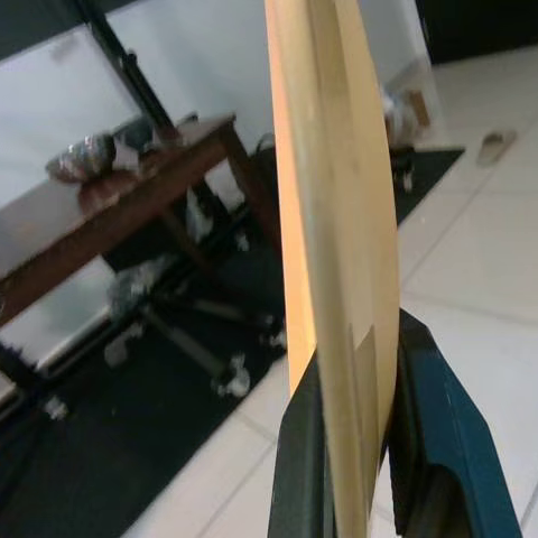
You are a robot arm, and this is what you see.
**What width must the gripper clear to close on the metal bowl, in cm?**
8.4

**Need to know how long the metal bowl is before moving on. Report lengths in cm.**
14.3

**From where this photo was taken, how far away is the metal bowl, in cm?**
92.8

